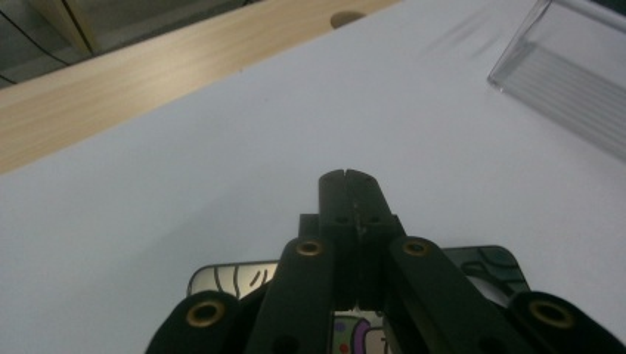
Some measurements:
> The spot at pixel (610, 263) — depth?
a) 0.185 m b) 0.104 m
a
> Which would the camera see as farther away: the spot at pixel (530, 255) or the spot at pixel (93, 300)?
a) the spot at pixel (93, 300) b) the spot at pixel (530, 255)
b
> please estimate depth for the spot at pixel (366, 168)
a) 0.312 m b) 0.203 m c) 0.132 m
b
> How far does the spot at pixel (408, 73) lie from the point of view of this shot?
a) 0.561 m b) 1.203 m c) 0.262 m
c
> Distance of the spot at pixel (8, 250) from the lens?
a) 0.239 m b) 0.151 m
b
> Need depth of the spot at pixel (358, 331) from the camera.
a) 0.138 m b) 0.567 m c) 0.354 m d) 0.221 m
a
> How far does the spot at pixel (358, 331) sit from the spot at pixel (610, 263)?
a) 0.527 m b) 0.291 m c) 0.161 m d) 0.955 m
c
